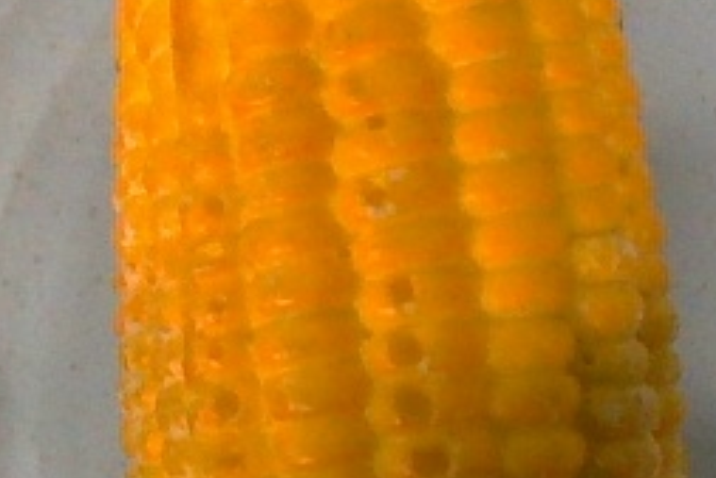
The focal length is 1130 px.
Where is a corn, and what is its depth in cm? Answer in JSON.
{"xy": [400, 371], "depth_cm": 7.6}
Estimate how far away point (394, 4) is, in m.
0.08
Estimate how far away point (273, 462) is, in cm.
7.7
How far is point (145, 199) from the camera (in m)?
0.09
